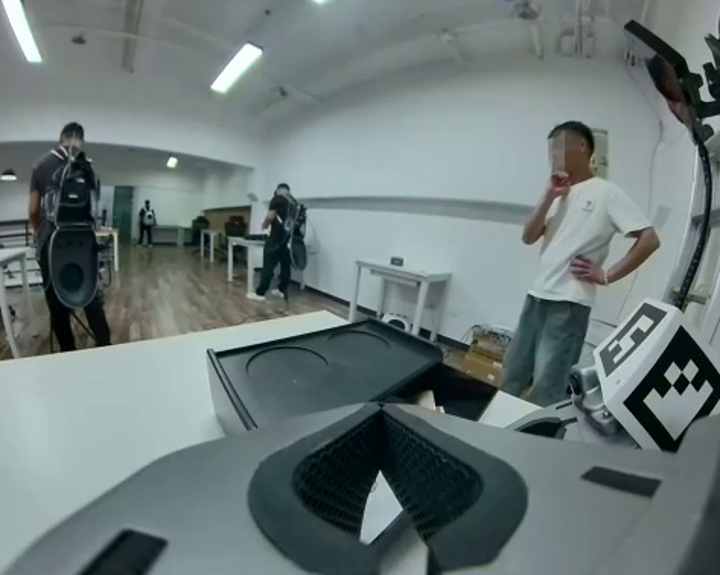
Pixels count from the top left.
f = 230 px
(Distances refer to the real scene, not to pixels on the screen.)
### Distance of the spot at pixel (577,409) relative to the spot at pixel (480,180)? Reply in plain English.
approx 7 ft

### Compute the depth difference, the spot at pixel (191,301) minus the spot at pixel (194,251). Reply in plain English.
Depth difference is -9 ft.

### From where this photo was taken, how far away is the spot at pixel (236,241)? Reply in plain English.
Approximately 11 ft.

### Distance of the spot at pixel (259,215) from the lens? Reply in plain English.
Around 14 ft.

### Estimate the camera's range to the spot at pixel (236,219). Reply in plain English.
Close to 15 ft.

